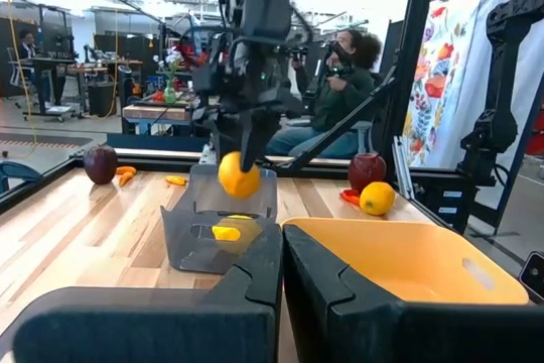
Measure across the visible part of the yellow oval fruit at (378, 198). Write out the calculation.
True span ≈ 6.1 cm
Edges: (360, 198), (394, 198)
Apparent span = 394 − 360 = 34 px
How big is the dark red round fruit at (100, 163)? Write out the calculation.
True span ≈ 7.6 cm
Edges: (100, 145), (100, 184)
Apparent span = 184 − 145 = 39 px
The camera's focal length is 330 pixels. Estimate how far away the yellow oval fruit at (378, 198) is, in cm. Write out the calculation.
Depth = focal length × true span ÷ apparent span = 330 × 6.1 ÷ 34 = 59.2 cm
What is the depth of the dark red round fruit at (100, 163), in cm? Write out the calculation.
Depth = focal length × true span ÷ apparent span = 330 × 7.6 ÷ 39 = 64.3 cm
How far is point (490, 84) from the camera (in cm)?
74.1
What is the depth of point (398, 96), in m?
0.734
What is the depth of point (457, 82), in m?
3.083
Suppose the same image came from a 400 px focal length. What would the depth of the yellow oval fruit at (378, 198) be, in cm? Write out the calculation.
Depth = focal length × true span ÷ apparent span = 400 × 6.1 ÷ 34 = 71.8 cm
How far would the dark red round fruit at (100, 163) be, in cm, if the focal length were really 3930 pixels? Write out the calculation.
Depth = focal length × true span ÷ apparent span = 3930 × 7.6 ÷ 39 = 765.8 cm
